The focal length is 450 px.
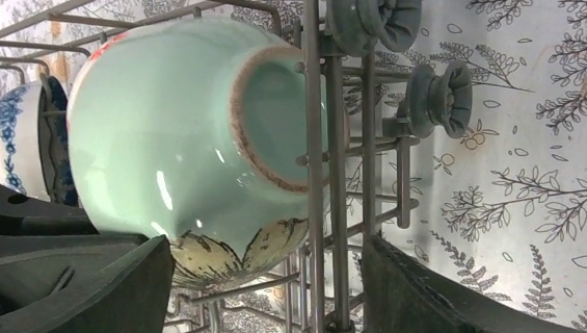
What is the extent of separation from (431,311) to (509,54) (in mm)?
144

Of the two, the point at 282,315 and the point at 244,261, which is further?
the point at 282,315

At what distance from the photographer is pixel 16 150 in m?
0.309

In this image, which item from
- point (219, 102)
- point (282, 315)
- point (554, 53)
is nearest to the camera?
point (219, 102)

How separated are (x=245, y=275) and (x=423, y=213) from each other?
9.9 cm

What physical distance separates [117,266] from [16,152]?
0.257 metres

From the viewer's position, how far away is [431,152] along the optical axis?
0.216 meters

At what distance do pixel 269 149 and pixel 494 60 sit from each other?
0.111m

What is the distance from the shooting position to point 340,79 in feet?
0.477

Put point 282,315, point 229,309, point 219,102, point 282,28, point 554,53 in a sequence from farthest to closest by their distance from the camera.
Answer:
point 229,309
point 282,315
point 282,28
point 554,53
point 219,102

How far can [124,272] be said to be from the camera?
0.338 feet

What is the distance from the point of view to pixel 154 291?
0.393 ft

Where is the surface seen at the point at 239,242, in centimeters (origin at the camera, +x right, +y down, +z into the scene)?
(-1.9, 2.7, 15.7)

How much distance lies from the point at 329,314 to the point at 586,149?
118 mm

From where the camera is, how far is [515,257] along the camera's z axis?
199 mm

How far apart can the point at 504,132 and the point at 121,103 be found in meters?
0.155

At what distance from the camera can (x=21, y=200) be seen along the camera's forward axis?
0.193 metres

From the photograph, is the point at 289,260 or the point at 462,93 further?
the point at 289,260

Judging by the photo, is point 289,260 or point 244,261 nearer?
point 244,261

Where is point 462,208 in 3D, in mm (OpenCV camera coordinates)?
(78, 20, 210)

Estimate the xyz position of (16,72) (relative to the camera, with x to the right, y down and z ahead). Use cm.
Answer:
(-31.5, -10.7, 49.4)

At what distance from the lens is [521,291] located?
0.199 meters

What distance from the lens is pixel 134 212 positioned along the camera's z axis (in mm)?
154
